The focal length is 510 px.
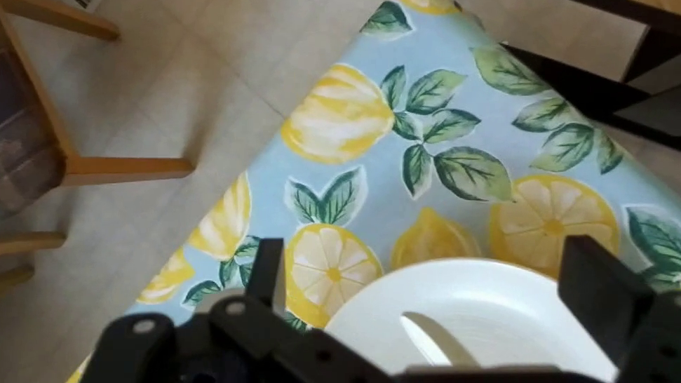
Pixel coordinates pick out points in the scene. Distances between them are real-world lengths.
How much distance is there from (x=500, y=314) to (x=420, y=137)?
12.5 centimetres

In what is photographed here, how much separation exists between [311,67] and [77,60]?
2.292 ft

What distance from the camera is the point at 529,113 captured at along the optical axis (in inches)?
12.91

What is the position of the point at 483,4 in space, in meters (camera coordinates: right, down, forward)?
(0.311, -0.407, 1.126)

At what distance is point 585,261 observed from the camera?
0.477ft

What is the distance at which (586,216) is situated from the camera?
0.32 metres

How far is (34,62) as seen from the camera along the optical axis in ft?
4.85

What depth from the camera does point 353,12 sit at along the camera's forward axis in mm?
1208

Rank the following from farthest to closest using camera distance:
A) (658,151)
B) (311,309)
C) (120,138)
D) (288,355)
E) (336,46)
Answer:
(120,138) → (336,46) → (658,151) → (311,309) → (288,355)

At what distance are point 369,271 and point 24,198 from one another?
2.497ft

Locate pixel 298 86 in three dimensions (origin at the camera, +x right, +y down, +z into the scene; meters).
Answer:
(-0.103, -0.256, 1.254)

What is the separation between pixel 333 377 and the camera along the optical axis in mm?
89

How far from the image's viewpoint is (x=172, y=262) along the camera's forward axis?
413 mm

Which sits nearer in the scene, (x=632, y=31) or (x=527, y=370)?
(x=527, y=370)

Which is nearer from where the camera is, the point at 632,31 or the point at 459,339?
the point at 459,339

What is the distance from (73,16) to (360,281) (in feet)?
3.85

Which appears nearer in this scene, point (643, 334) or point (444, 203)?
point (643, 334)

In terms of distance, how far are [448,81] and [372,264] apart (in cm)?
13.4

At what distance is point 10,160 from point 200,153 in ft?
1.70

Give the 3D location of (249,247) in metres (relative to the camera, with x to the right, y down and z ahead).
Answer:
(-0.069, 0.042, 0.386)

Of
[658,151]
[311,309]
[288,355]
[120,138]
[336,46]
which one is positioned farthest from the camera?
[120,138]

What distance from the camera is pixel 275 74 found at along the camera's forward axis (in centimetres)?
127.0

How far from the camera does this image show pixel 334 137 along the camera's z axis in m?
0.36
